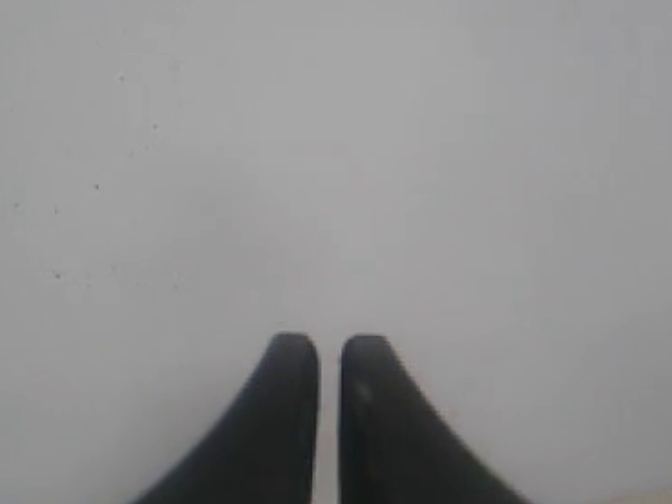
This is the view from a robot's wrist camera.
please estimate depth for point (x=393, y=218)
approx. 29.7 inches
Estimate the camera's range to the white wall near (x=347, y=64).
approx. 27.9 inches
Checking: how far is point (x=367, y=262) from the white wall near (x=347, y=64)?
approx. 6.5 inches
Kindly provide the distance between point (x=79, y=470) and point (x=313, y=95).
approx. 13.4 inches
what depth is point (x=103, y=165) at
approx. 26.1 inches
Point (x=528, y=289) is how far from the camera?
approx. 32.2 inches
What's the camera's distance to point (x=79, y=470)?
approx. 27.9 inches
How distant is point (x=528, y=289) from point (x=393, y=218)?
approx. 6.1 inches
